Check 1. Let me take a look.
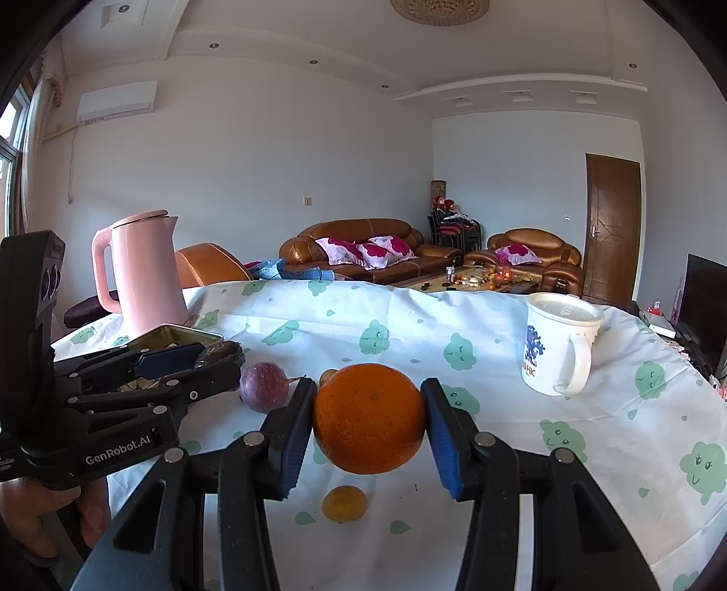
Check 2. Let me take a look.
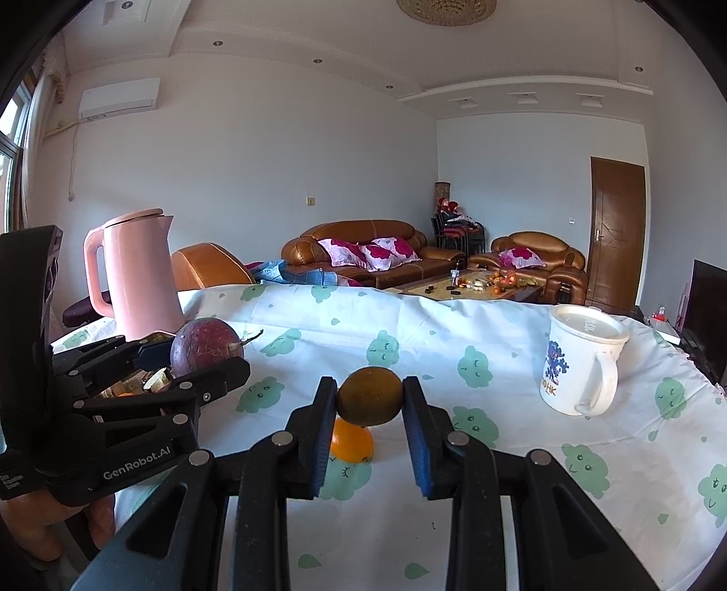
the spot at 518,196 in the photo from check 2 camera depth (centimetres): 342.2
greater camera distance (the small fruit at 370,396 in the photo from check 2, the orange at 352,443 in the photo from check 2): orange
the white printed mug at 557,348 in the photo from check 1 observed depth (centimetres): 23.4
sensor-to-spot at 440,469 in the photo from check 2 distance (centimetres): 6.8
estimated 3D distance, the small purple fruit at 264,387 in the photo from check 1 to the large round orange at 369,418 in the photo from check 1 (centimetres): 17.2
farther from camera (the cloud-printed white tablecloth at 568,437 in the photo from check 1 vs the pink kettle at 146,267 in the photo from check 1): pink kettle
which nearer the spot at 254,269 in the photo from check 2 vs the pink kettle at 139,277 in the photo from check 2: pink kettle at 139,277 in the photo from check 2
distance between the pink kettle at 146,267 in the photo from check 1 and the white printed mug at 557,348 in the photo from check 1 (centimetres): 58.9
